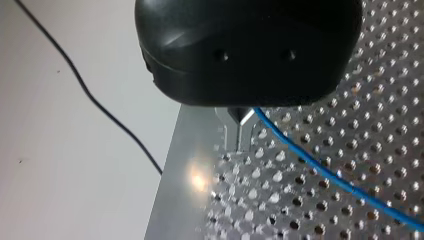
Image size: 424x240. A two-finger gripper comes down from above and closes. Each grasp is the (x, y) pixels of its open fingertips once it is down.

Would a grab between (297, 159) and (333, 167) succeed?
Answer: No

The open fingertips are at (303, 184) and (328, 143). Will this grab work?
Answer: Yes

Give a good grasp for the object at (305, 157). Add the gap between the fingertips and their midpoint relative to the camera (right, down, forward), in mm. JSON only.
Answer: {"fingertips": [[304, 176], [325, 150]], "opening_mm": 31, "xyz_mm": [90, 31, 276]}

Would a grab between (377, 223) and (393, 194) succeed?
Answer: Yes

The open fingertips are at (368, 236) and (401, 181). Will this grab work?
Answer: Yes

